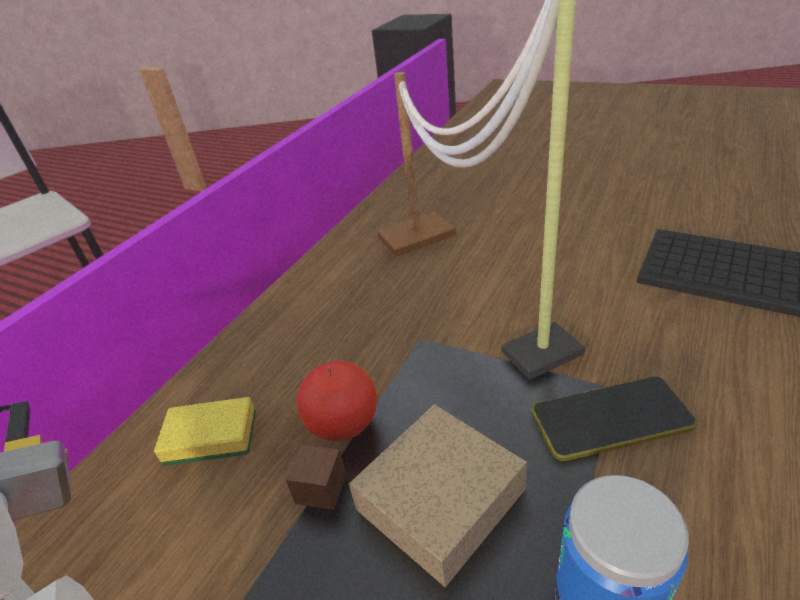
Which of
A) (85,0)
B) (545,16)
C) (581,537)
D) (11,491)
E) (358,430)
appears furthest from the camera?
(85,0)

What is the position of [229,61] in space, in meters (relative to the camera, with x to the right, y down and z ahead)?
(-1.121, -1.568, 3.551)

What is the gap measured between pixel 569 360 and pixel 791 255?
358 millimetres

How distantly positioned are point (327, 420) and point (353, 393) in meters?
0.036

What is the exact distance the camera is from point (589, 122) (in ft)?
3.907

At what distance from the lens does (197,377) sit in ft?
2.232

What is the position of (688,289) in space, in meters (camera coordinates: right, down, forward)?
(0.373, -0.014, 0.698)

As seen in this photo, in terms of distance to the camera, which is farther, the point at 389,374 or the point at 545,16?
the point at 389,374

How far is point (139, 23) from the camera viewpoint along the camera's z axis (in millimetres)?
3411

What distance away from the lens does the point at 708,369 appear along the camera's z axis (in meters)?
0.600

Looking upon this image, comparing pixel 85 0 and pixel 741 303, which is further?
pixel 85 0

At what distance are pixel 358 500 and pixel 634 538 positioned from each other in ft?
0.792

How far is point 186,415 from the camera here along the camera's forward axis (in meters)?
0.595

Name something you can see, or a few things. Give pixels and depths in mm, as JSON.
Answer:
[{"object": "jar", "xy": [621, 543], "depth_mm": 334}, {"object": "box", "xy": [439, 491], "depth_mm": 467}]

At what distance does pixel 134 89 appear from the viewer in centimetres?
365.8

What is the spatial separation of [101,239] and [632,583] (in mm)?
2905

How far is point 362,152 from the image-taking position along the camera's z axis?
125.1cm

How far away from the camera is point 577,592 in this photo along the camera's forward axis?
36.2cm
